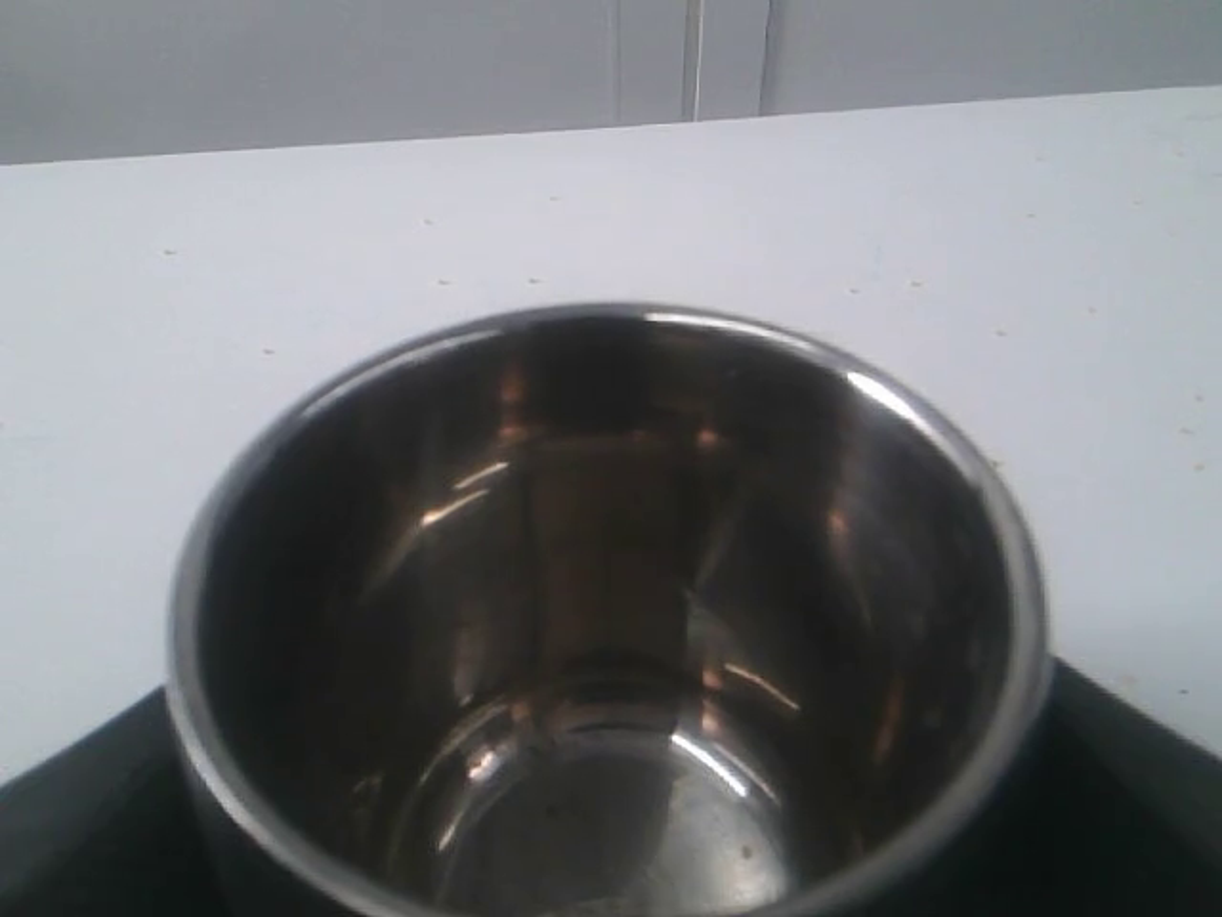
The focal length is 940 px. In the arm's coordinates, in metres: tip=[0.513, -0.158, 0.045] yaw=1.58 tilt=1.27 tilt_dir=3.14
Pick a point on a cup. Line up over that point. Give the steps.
Cup: pixel (611, 631)
Going straight down, the gripper lands at: (612, 767)
Error right in the picture ≈ -0.002 m
Error up in the picture ≈ 0.008 m
Picture right, in the arm's axes = (cos(yaw), sin(yaw)) = (cos(1.58), sin(1.58)) = (-0.009, 1.000)
Picture up, in the arm's axes = (-sin(yaw), cos(yaw)) = (-1.000, -0.009)
Move = error right × picture right + error up × picture up = -0.002 × (-0.009, 1.000) + 0.008 × (-1.000, -0.009) = (-0.008, -0.002) m
Goal = tip + move = (0.513, -0.158) + (-0.008, -0.002) = (0.505, -0.160) m
Length of the move = √((-0.008)² + (-0.002)²) = 0.008 m
Lined up already (within 0.02 m)? 0.008 < 0.02, so yes
